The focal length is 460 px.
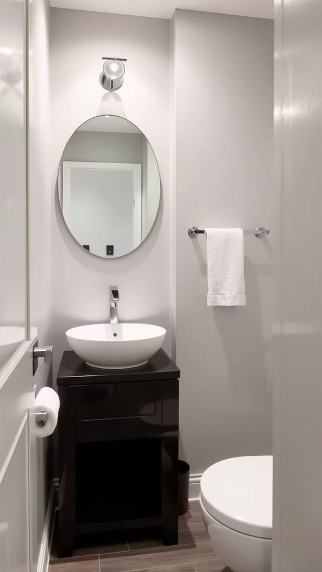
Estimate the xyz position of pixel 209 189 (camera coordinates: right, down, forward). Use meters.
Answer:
(0.26, -0.51, 2.42)

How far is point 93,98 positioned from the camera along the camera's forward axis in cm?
240

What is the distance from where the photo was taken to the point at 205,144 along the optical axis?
94.8 inches

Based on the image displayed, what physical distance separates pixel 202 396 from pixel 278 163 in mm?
1706

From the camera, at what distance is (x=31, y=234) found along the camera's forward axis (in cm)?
156

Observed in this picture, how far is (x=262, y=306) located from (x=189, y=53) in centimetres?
138

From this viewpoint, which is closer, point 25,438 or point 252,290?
point 25,438

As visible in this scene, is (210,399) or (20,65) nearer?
(20,65)

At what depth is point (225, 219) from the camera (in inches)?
96.4

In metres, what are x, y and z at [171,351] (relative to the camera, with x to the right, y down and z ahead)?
(0.06, 0.36, 2.50)

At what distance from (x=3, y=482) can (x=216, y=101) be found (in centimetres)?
216

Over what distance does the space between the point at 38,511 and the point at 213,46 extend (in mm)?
2293

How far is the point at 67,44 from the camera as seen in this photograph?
2.35 metres

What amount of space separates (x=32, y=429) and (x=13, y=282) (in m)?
0.45

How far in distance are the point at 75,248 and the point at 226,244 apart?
789 mm

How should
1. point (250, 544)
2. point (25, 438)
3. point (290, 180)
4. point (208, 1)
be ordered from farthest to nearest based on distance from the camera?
1. point (208, 1)
2. point (250, 544)
3. point (25, 438)
4. point (290, 180)

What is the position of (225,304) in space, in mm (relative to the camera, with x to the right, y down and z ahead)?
(327, 96, 2352)

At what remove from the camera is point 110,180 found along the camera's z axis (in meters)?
2.47

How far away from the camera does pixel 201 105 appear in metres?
2.39

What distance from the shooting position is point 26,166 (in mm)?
1106

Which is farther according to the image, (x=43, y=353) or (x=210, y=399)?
(x=210, y=399)

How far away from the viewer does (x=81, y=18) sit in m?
2.36

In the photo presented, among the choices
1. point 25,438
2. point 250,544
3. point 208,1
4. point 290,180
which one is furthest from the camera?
point 208,1
